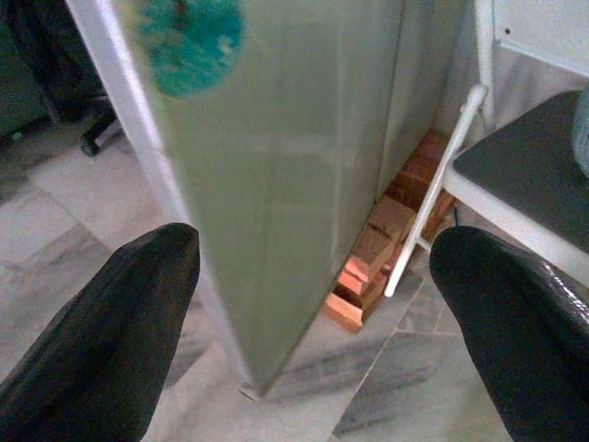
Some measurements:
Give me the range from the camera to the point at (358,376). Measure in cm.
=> About 75.9 cm
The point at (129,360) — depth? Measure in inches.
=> About 2.6 in
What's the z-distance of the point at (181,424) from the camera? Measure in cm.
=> About 72.3 cm
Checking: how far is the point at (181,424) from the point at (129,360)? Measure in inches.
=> About 30.6 in
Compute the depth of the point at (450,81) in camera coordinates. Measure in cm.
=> About 89.2 cm
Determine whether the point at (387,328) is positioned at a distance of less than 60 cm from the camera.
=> No
